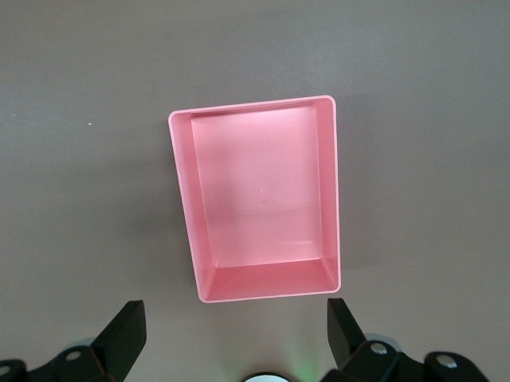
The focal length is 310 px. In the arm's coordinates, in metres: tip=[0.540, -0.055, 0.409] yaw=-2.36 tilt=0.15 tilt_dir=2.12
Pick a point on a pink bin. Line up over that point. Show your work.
Pink bin: pixel (256, 163)
Where the gripper would land: (256, 166)
Error right in the picture ≈ 0.000 m
Error up in the picture ≈ 0.006 m
Picture right, in the arm's axes = (cos(yaw), sin(yaw)) = (cos(-2.36), sin(-2.36)) = (-0.710, -0.704)
Picture up, in the arm's axes = (-sin(yaw), cos(yaw)) = (0.704, -0.710)
Move = error right × picture right + error up × picture up = 0.000 × (-0.710, -0.704) + 0.006 × (0.704, -0.710) = (0.004, -0.004) m
Goal = tip + move = (0.540, -0.055) + (0.004, -0.004) = (0.544, -0.059) m
Length of the move = √(0.004² + (-0.004)²) = 0.006 m
Already lined up (within 0.02 m)? 0.006 < 0.02, so yes
